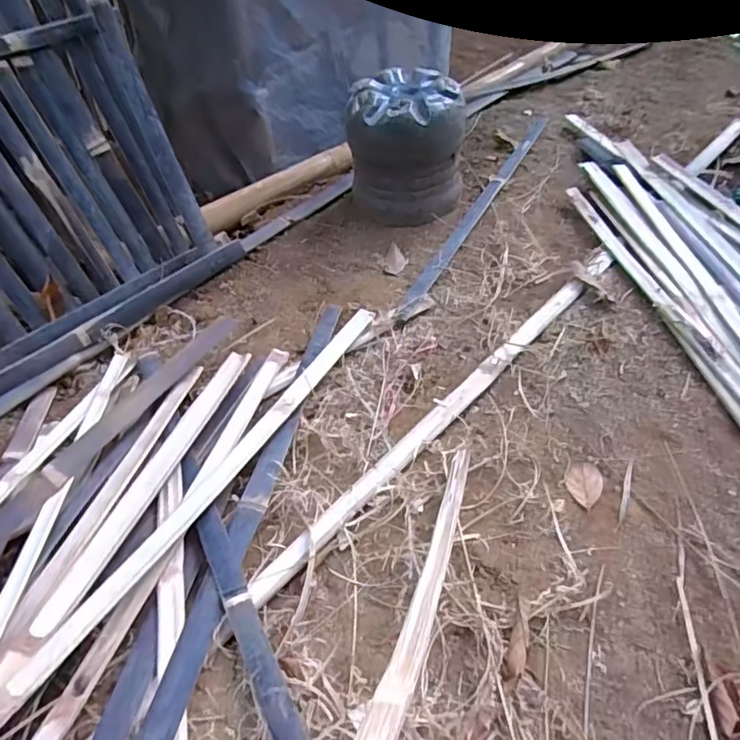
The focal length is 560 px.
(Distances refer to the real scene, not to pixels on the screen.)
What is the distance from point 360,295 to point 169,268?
39.5cm

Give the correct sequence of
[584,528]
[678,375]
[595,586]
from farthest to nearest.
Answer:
[678,375], [584,528], [595,586]

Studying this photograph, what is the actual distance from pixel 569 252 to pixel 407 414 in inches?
20.56

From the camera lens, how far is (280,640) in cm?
63.5

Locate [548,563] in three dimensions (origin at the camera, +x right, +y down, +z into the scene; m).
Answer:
(0.217, 0.235, 0.677)

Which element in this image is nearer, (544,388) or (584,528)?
(584,528)

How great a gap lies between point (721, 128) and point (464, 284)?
898 millimetres

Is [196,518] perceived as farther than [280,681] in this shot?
Yes

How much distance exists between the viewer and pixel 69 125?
39.59 inches

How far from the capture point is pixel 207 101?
4.557 feet

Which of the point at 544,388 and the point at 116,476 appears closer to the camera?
the point at 116,476

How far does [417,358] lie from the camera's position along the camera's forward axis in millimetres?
946

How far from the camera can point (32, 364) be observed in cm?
98.5

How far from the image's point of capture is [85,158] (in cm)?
103.0

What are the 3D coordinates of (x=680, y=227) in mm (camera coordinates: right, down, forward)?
(589, -271, 1058)

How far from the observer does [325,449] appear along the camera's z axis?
82.8cm

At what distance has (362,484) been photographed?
761 mm

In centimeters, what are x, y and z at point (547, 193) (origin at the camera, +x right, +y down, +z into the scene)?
(39.9, -39.7, 125.3)

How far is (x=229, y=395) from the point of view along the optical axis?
90.8cm

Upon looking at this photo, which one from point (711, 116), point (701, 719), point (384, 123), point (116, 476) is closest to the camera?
point (701, 719)

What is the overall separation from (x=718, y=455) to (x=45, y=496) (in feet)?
3.014

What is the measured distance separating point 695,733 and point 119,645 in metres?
0.621

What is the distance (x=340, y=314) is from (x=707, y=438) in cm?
62.0
